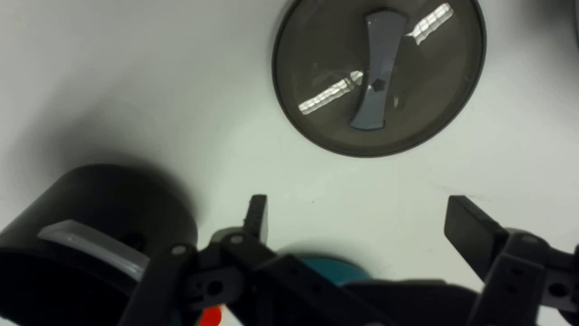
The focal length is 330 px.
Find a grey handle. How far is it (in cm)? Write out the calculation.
Pixel: (69, 232)
Edge pixels: (90, 255), (100, 232)
Size in the image = sqrt((100 - 90)^2 + (255 - 232)^2) = 25 px
True size: about 1.2 cm
Depth = focal length * true size / size in the image = 330 * 1.2 / 25 = 15.8 cm
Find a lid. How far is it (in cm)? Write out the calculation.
Pixel: (378, 59)
Edge pixels: (273, 78), (477, 78)
Size in the image = 477 - 273 = 204 px
True size: about 11.1 cm
Depth = focal length * true size / size in the image = 330 * 11.1 / 204 = 18.0 cm
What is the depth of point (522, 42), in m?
0.17
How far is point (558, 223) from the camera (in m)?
0.24
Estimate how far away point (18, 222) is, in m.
0.18
